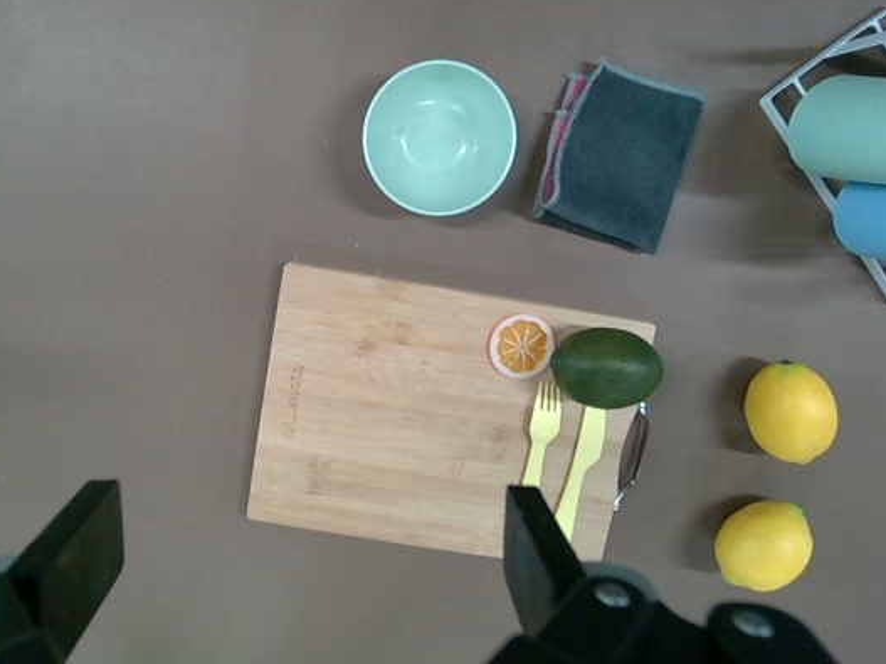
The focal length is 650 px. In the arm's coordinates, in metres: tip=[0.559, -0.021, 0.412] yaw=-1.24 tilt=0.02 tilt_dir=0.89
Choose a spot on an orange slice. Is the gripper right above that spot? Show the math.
Orange slice: pixel (520, 340)
Where the gripper would land: (349, 285)
Offset right in the picture ≈ 0.147 m
Offset up in the picture ≈ -0.049 m
Picture right, in the arm's axes = (cos(yaw), sin(yaw)) = (cos(-1.24), sin(-1.24)) = (0.325, -0.946)
Picture up, in the arm's axes = (-sin(yaw), cos(yaw)) = (0.946, 0.325)
Move = offset right × picture right + offset up × picture up = 0.147 × (0.325, -0.946) + (-0.049) × (0.946, 0.325) = (0.001, -0.155) m
New position = tip + move = (0.559, -0.021) + (0.001, -0.155) = (0.560, -0.176) m
Length of the move = √(0.001² + (-0.155)²) = 0.155 m
Lined up (within 0.02 m)? 0.155 ≥ 0.02, so no
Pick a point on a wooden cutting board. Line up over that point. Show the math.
Wooden cutting board: pixel (394, 437)
Where the gripper would land: (349, 285)
Offset right in the picture ≈ 0.038 m
Offset up in the picture ≈ -0.138 m
Picture right, in the arm's axes = (cos(yaw), sin(yaw)) = (cos(-1.24), sin(-1.24)) = (0.325, -0.946)
Picture up, in the arm's axes = (-sin(yaw), cos(yaw)) = (0.946, 0.325)
Move = offset right × picture right + offset up × picture up = 0.038 × (0.325, -0.946) + (-0.138) × (0.946, 0.325) = (-0.118, -0.081) m
New position = tip + move = (0.559, -0.021) + (-0.118, -0.081) = (0.441, -0.102) m
Length of the move = √((-0.118)² + (-0.081)²) = 0.143 m
Lined up already (within 0.02 m)? 0.143 ≥ 0.02, so no
